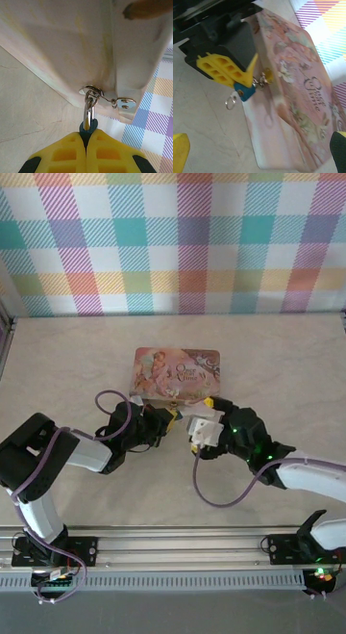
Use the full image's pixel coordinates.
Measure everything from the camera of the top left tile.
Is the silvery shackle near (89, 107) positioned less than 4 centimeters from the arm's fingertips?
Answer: yes
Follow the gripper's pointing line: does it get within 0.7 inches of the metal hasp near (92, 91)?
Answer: no
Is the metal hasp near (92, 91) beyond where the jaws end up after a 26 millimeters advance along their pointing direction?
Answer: no
